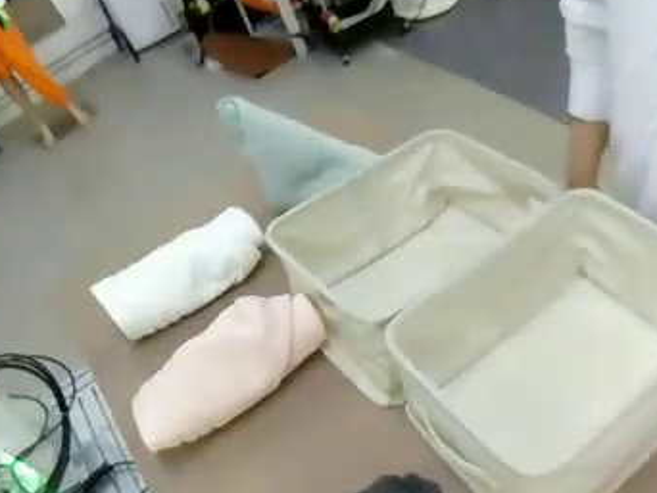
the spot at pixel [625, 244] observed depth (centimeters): 68.5
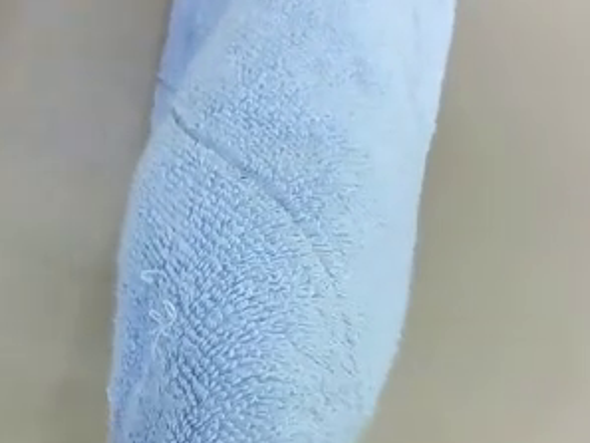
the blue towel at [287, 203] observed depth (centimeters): 13.7
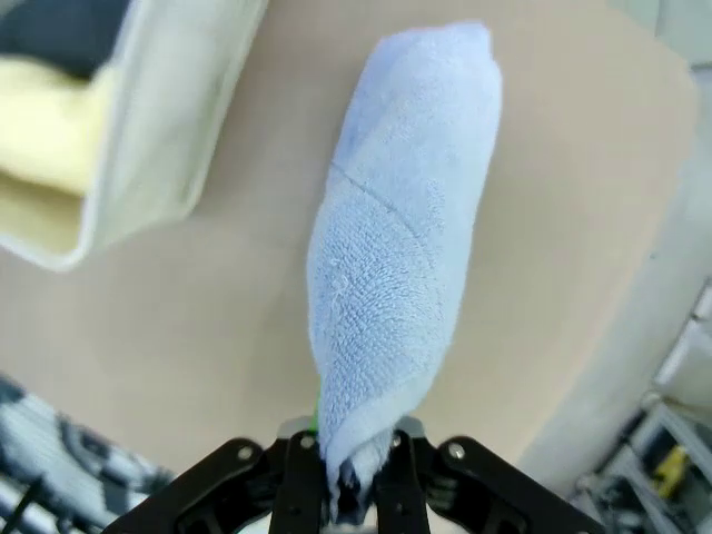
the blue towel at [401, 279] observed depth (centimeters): 11.0
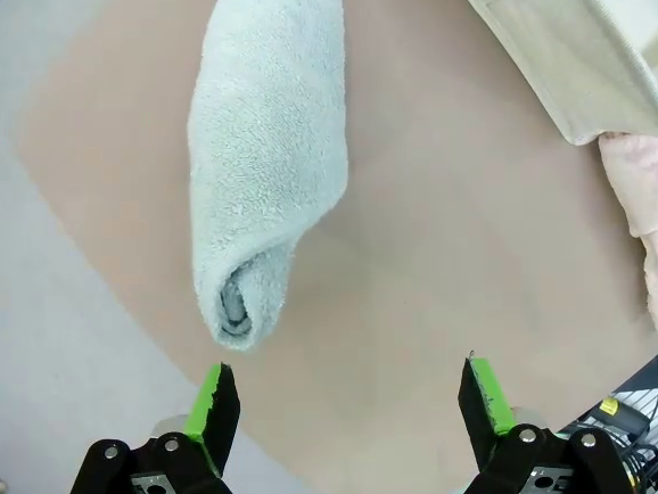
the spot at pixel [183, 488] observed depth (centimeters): 7.8
